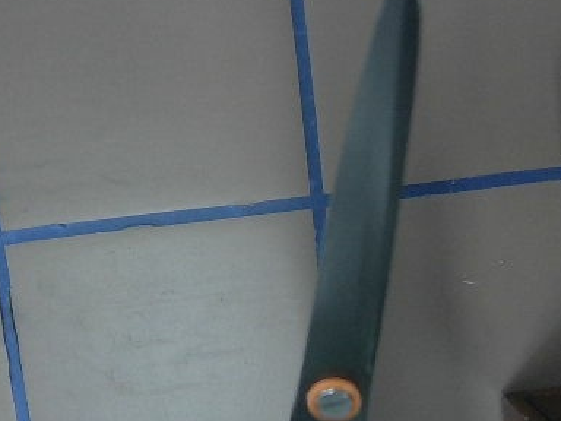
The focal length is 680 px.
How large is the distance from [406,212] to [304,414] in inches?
14.90

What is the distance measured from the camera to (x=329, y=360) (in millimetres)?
132

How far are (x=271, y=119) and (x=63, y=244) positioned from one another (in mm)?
181

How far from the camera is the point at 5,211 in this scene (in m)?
0.504

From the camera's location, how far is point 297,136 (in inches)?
19.65

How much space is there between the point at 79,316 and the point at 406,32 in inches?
17.10

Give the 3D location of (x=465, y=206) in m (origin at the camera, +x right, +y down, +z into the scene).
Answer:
(0.137, -0.003, 0.502)

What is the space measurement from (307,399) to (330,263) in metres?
0.029

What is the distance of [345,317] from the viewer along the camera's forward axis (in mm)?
129

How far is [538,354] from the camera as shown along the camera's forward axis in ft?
1.669

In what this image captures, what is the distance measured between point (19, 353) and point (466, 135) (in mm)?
374

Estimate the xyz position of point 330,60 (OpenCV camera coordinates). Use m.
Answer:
(0.037, -0.109, 0.495)

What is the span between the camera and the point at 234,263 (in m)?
0.506

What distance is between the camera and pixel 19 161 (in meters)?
0.501

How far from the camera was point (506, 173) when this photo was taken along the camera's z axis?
500mm

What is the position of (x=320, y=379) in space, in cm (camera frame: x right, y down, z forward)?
(0.8, 3.4, 13.4)

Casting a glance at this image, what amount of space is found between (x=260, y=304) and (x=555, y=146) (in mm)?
246

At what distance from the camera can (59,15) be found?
494 mm
